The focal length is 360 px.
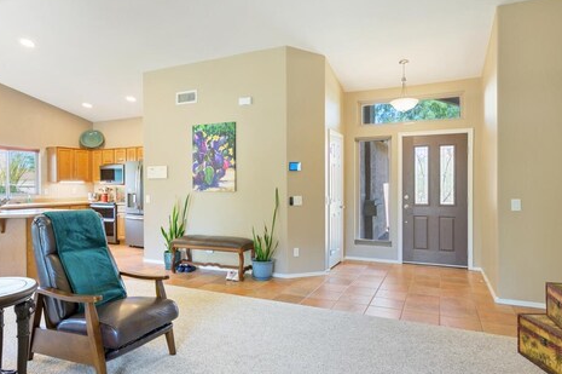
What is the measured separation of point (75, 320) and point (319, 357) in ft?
5.79

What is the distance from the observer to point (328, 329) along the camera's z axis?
3289 mm

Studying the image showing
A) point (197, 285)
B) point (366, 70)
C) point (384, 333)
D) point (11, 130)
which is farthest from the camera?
point (11, 130)

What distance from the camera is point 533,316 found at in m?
2.86

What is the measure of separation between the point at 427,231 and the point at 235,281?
10.8 ft

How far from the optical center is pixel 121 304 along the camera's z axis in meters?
2.54

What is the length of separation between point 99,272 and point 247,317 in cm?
149

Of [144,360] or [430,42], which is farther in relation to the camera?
[430,42]

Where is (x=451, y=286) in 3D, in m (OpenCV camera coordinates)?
(2.17, 1.27, 4.84)

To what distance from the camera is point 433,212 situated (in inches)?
238

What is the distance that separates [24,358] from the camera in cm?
207

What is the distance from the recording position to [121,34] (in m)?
4.84

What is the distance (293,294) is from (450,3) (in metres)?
3.63

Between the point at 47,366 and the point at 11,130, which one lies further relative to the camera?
the point at 11,130

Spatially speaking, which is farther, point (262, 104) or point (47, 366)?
point (262, 104)

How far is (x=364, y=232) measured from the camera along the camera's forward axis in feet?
21.5

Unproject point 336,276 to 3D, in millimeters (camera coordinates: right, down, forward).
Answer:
(772, 1270, 5223)

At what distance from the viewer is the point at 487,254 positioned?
16.2ft

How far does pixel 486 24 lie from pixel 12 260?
6.63 metres

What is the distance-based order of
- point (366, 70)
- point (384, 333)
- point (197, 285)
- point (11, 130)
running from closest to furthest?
1. point (384, 333)
2. point (197, 285)
3. point (366, 70)
4. point (11, 130)

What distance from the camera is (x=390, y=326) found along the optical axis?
340cm

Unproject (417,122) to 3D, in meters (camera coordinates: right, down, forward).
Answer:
(2.21, -1.05, 6.13)

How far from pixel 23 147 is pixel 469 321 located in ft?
27.8
